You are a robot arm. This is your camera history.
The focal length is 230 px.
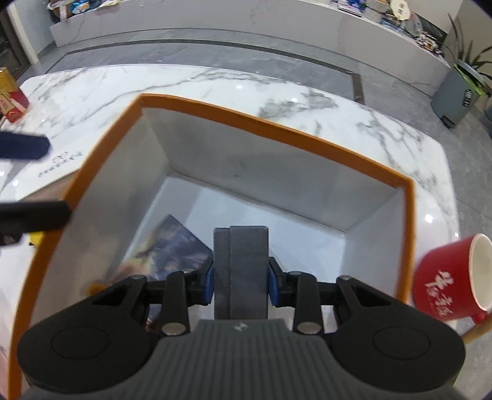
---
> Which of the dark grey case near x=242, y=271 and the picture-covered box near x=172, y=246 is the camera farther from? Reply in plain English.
I think the picture-covered box.
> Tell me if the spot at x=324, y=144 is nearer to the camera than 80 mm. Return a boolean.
False
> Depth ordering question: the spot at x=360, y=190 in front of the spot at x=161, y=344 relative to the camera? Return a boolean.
False
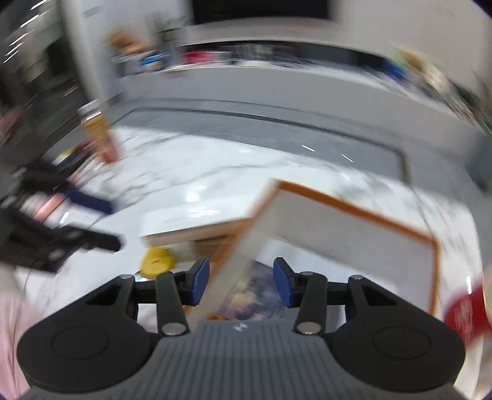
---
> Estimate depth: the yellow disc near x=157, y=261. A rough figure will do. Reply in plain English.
Roughly 311 mm.
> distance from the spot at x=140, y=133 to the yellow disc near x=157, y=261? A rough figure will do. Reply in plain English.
Roughly 506 mm in a straight line.
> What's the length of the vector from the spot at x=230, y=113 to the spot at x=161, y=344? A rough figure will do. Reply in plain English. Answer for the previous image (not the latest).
About 136 mm.
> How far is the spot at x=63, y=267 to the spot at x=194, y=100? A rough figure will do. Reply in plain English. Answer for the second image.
About 1869 mm.
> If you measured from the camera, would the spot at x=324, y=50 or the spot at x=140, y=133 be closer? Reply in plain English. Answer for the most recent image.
Looks like the spot at x=140, y=133.
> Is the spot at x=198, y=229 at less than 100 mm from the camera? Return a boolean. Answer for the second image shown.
False
